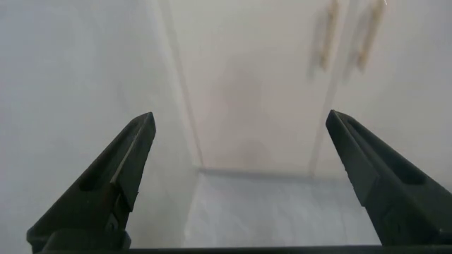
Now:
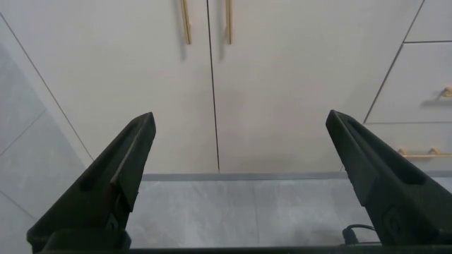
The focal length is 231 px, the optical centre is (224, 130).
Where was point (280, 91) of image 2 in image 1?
[392, 110]
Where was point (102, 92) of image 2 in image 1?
[232, 103]
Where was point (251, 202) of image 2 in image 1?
[335, 206]
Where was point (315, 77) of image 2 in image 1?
[431, 100]
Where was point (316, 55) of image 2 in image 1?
[438, 81]
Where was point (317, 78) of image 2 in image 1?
[433, 101]
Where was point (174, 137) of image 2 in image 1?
[280, 142]
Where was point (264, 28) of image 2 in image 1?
[395, 58]
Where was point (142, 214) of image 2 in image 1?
[236, 206]
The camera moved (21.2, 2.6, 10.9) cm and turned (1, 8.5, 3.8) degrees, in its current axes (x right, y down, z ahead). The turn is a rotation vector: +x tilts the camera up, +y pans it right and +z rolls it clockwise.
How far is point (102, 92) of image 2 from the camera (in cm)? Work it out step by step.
Same point in image 1: (232, 103)
Lens distortion: small
Without the rotation = (232, 103) rotated by (-1, -8.5, -3.8) degrees = (196, 108)
Parallax in x = 196 - 102 = 94 px
Pixels from centre = 196 - 224 = -28 px
Depth = (focal length * move right - pixels from centre * move ahead) / parallax = (231 * 21.2 - (-28) * 10.9) / 94 = (4897.2 - (-305.2)) / 94 = 5202.4 / 94 = 55.3 cm
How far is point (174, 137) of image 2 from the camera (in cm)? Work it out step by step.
Same point in image 1: (280, 142)
Lens distortion: small
Without the rotation = (280, 142) rotated by (-1, -8.5, -3.8) degrees = (246, 143)
Parallax in x = 246 - 174 = 72 px
Pixels from centre = 246 - 224 = 22 px
Depth = (focal length * move right - pixels from centre * move ahead) / parallax = (231 * 21.2 - 22 * 10.9) / 72 = (4897.2 - 239.8) / 72 = 4657.4 / 72 = 64.7 cm
